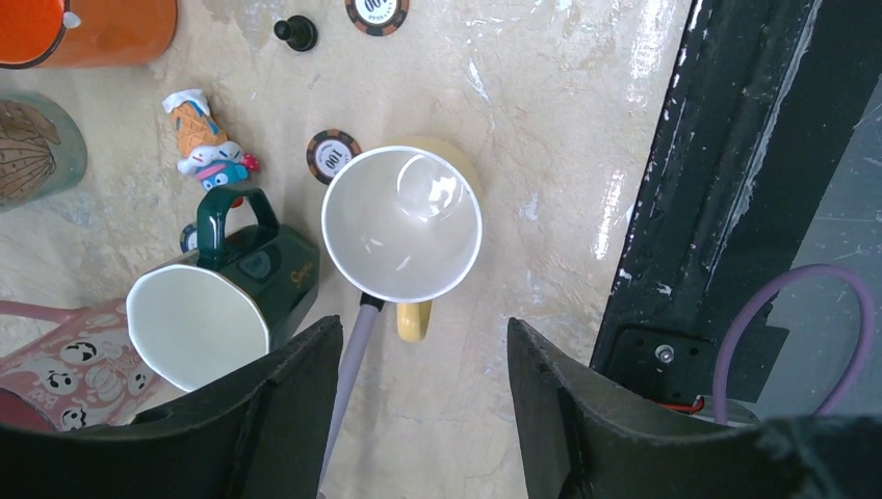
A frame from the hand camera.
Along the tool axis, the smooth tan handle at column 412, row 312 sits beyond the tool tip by 6.0 centimetres.
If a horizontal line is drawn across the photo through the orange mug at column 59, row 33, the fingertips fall below it.
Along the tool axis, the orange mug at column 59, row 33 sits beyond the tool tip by 14.7 centimetres.
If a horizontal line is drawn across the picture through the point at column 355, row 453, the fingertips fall above it.
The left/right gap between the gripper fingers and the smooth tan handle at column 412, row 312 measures 1.2 centimetres to the left.
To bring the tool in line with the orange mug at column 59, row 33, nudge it left.
